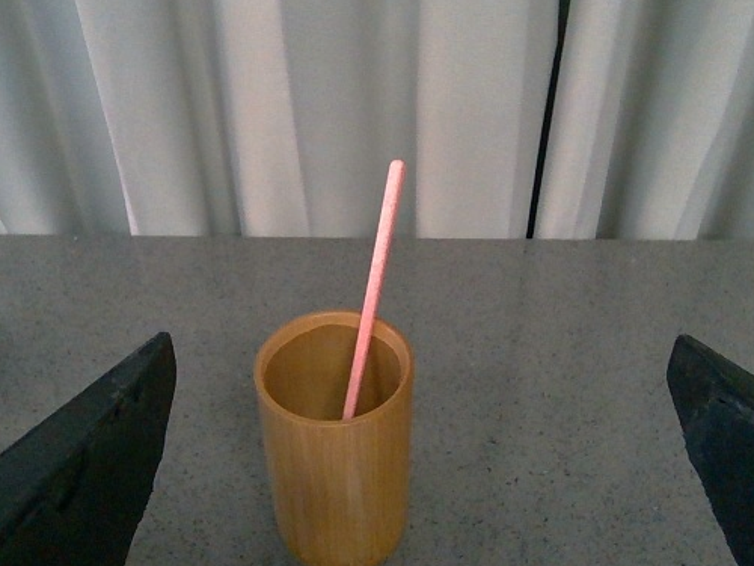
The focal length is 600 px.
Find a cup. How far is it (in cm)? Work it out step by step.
Location: (338, 473)
Opposite edges: (264, 439), (409, 439)
Span in the image = 409 - 264 = 145 px
Real span ≈ 7.3 cm
Distance = focal length · real span / span in the image = 600 · 7.3 / 145 = 30.2 cm
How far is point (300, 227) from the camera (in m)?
0.65
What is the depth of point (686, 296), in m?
0.56
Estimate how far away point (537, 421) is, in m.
0.43
